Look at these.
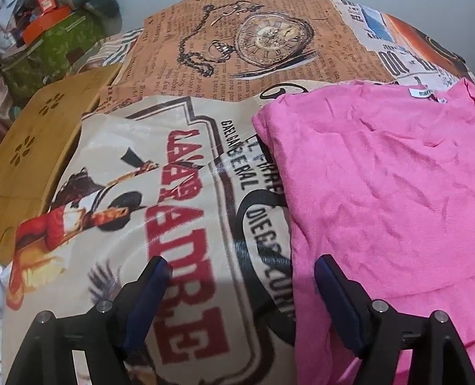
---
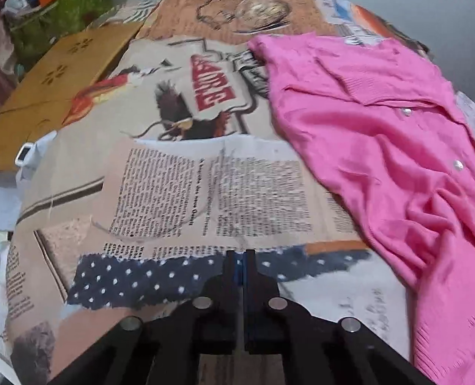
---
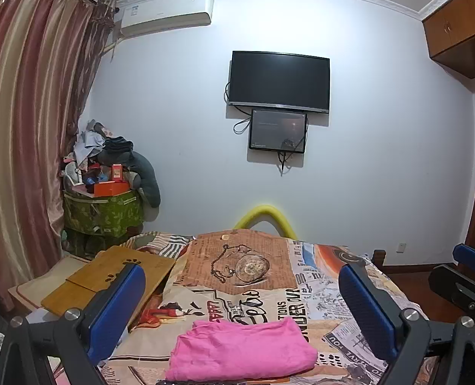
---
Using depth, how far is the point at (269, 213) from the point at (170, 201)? Best guess: 793 millimeters.
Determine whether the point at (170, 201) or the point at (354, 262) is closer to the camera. The point at (354, 262) is closer.
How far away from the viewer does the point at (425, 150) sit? Depth: 1515 millimeters.
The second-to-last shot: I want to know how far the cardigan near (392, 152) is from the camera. Estimated at 169 millimeters.
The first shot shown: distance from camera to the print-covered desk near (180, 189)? 174 millimeters from the camera.
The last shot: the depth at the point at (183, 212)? Estimated at 1846 millimeters.
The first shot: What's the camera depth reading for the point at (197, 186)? The point at (197, 186) sits about 167 millimeters away.
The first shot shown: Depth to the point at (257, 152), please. It's about 183 millimeters away.
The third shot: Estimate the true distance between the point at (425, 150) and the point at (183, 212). ~2142 millimeters
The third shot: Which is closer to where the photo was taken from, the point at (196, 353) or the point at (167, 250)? The point at (196, 353) is the nearer one.
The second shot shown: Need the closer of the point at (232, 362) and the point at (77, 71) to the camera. The point at (232, 362), I think.
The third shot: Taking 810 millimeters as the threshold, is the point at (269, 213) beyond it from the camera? Yes.
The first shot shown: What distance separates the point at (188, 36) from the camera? It's 344 millimeters away.
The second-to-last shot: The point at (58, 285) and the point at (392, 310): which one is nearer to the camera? Going with the point at (392, 310).
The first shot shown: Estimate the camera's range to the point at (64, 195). The depth is 204 millimeters.
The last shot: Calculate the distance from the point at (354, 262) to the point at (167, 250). I get 856 millimeters.
